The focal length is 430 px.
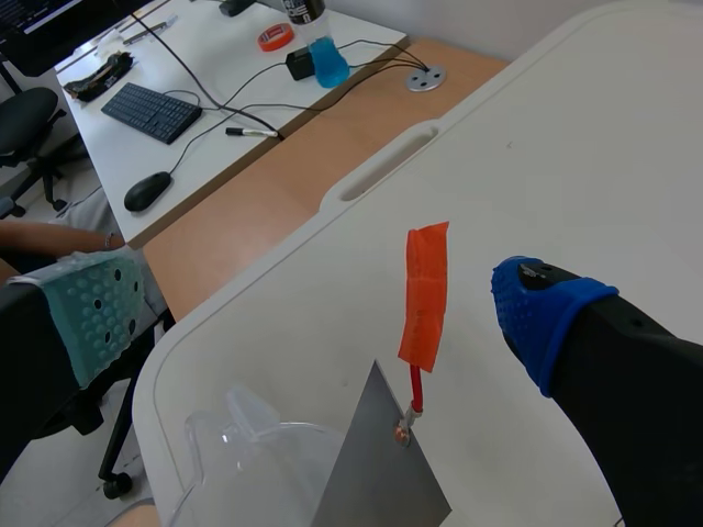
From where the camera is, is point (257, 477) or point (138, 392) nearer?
point (257, 477)

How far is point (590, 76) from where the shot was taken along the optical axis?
13.45 inches

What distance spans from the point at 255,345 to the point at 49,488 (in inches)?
60.23

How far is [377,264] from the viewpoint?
0.307 m

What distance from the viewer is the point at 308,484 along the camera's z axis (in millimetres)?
238

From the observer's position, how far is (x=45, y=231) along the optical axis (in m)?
1.010

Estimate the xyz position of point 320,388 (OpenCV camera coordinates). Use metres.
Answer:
(-0.023, 0.079, 0.268)

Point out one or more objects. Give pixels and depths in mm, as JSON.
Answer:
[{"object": "orange handle", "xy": [427, 290], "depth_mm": 104}]

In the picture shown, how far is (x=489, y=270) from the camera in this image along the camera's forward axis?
10.85 inches

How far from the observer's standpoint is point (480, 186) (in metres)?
0.316

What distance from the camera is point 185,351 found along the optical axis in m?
0.316

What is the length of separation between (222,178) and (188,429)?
0.606 meters

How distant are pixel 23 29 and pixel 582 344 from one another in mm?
1259

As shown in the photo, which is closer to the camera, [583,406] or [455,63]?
[583,406]

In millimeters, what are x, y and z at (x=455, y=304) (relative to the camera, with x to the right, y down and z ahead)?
(61, 28, 270)

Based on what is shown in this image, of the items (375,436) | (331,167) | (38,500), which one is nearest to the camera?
(375,436)

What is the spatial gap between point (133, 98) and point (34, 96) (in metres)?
1.667

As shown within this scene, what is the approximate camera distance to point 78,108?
122.8cm
